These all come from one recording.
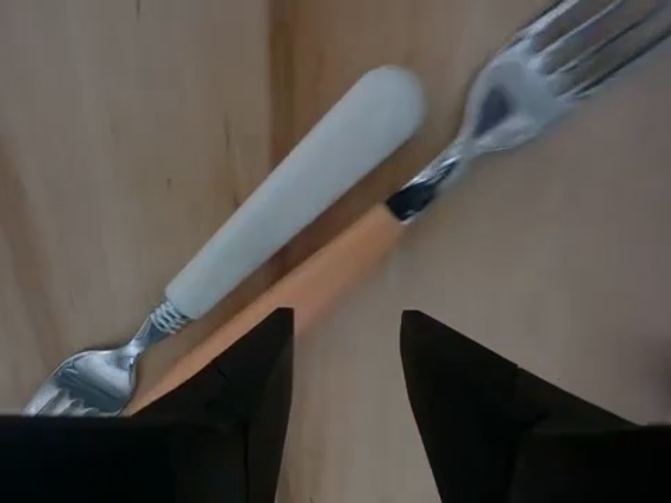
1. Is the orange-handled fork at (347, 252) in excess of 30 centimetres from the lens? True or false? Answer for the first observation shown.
False.
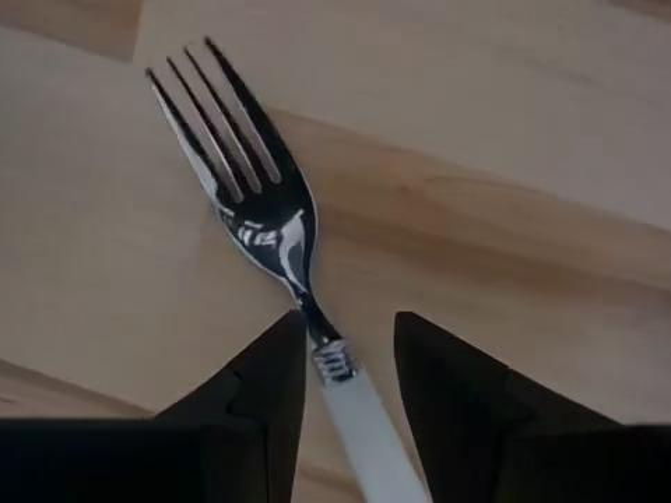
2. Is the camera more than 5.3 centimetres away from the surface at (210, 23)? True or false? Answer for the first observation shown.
True.
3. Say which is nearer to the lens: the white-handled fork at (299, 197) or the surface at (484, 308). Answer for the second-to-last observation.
The white-handled fork at (299, 197).
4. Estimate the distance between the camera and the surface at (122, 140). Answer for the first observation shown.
11.1 centimetres.
